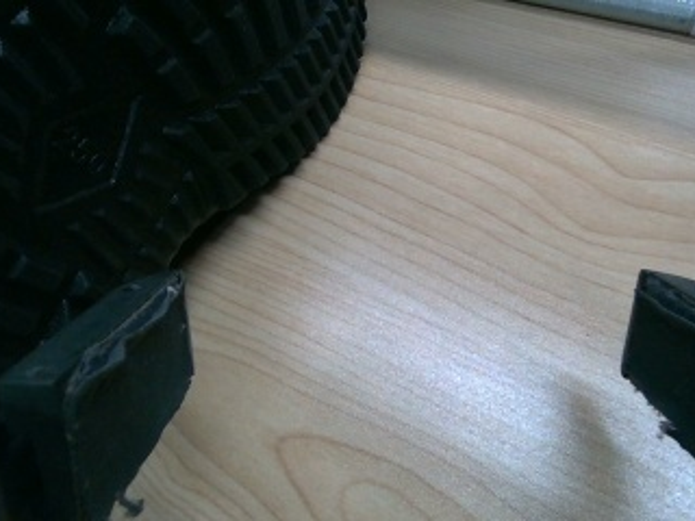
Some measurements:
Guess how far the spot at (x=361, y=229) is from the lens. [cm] That's 14.7 cm.
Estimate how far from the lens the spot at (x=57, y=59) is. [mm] 95 mm or so.
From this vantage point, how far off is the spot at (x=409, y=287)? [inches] Approximately 5.3 in.
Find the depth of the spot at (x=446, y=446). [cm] The depth is 10.9 cm.
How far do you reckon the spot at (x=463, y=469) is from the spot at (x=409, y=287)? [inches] Looks like 1.9 in.
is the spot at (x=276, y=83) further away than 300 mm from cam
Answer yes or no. No.
